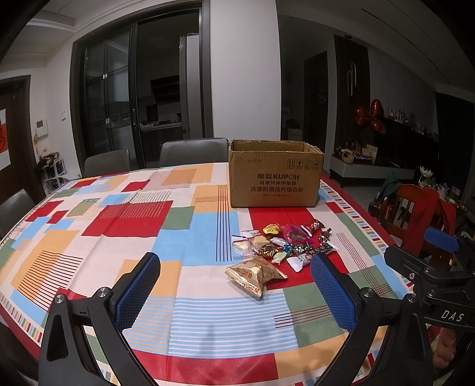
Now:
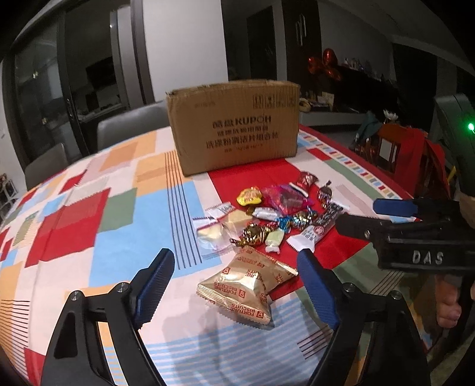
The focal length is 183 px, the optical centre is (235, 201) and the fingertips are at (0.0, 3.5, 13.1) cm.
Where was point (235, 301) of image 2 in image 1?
[244, 279]
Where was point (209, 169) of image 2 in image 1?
[249, 205]
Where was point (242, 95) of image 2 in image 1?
[280, 158]
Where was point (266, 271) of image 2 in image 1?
[266, 268]
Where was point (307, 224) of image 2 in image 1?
[303, 252]
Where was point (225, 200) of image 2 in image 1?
[256, 228]
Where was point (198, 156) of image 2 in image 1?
[244, 195]
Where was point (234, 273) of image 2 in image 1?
[248, 264]
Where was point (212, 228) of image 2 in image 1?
[242, 242]
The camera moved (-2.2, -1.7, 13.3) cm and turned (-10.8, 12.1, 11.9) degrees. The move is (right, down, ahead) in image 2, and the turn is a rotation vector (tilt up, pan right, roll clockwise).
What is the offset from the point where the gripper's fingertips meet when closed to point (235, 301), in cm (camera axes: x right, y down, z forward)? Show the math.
Same point in image 1: (244, 279)
Lens distortion: too large to triangulate
Estimated depth ≈ 13.4 cm
Right of the camera ≈ 0.0 cm
Down from the camera ≈ 8.1 cm
From the fingertips = (right, down, depth) - fingertips = (0.0, 8.1, 13.4) - (0.0, 3.5, 13.1) = (0.0, 4.6, 0.3) cm
Would the fingertips close on that exact spot? no
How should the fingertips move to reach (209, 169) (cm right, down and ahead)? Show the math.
Same point in image 1: (249, 205)
Lens distortion: small
Without the rotation = (249, 205) rotated by (10.8, -12.1, -11.9) degrees = (207, 171)
Disparity in x = 207 - 209 = -2 px, too small to triangulate
Estimated depth ≈ 33.4 cm
Right of the camera ≈ -4.9 cm
Down from the camera ≈ -6.1 cm
From the fingertips = (right, down, depth) - fingertips = (-4.9, -6.1, 33.4) - (0.0, 3.5, 13.1) = (-4.9, -9.6, 20.3) cm
Would the fingertips close on that exact spot? no
